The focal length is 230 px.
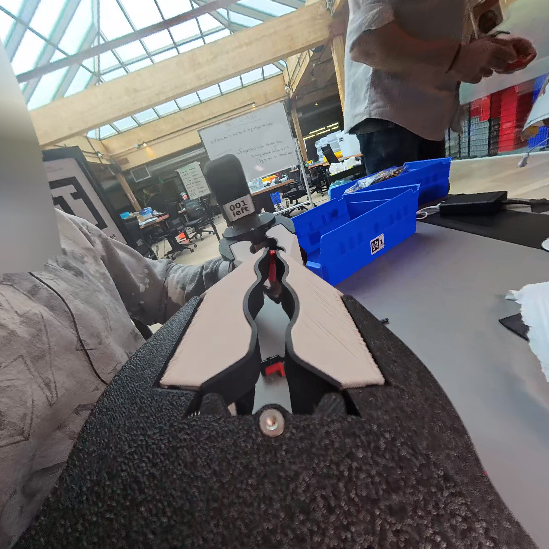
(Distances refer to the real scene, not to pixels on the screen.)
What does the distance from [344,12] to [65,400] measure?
264.77 inches

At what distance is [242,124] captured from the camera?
7.470 ft

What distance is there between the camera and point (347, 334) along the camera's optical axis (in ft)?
0.258

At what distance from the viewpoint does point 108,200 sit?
0.704 m

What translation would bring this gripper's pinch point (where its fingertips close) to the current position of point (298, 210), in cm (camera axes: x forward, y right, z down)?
(388.8, 41.4, -111.7)

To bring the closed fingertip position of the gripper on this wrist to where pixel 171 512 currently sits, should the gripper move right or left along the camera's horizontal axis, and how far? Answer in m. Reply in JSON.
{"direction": "left", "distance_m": 0.018}

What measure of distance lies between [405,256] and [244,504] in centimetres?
47.5

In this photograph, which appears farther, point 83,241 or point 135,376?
point 83,241

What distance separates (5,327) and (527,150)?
220.13 inches

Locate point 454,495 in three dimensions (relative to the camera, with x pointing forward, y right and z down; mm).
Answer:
(42, 33, 40)

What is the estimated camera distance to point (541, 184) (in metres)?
2.188

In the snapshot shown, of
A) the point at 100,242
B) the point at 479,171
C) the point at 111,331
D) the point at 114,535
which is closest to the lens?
the point at 114,535

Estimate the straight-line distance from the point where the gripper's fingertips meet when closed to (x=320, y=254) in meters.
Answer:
0.241

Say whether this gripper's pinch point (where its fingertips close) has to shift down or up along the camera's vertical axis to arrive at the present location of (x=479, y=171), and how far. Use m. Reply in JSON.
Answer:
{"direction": "up", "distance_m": 1.480}

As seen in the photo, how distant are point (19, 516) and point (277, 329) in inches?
11.13

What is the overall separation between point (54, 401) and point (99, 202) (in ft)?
2.208

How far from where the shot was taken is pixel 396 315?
0.306 metres

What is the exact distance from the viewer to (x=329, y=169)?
8.699 ft

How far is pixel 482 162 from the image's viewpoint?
368.5 centimetres

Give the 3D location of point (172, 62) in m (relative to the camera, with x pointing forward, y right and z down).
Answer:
(4.381, -1.939, -4.033)

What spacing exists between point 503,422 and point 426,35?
1.021 meters

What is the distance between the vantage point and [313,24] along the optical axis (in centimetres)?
440.3

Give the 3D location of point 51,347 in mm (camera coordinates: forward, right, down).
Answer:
(208, -202, 66)

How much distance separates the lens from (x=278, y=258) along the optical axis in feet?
0.415

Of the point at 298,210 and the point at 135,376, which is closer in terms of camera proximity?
the point at 135,376

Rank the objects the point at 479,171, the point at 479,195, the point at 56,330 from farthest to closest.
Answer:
the point at 479,171 → the point at 479,195 → the point at 56,330

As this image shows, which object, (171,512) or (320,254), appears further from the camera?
(320,254)
